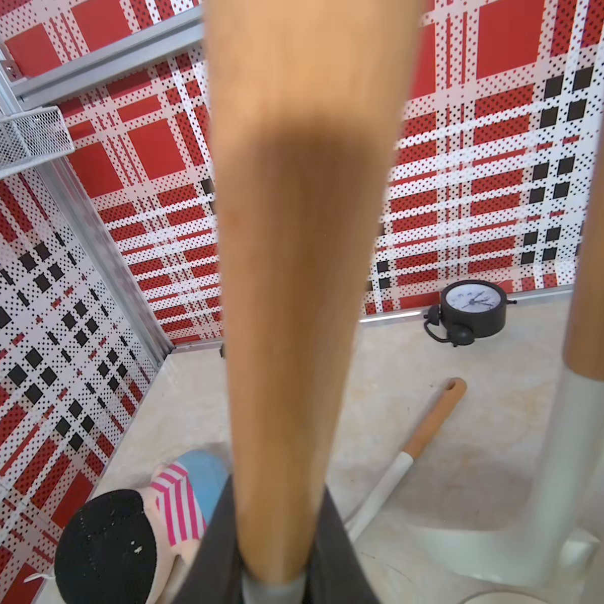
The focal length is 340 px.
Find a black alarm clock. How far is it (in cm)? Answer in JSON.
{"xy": [469, 313], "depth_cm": 48.3}
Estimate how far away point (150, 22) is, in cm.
42.7
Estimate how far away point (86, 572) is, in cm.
30.3
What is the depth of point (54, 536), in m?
0.467
